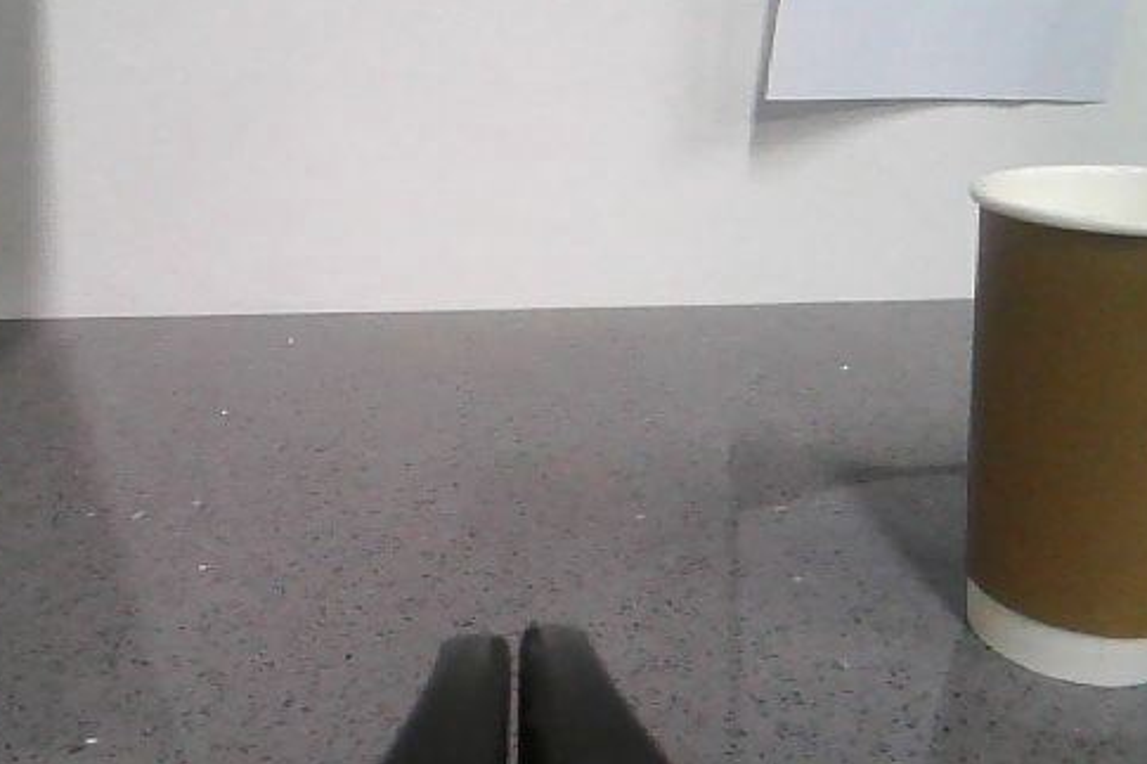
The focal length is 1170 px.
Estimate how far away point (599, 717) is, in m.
0.096
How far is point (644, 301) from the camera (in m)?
0.678
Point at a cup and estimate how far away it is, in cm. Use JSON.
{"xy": [1112, 419], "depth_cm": 29.1}
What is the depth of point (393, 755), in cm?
9.1
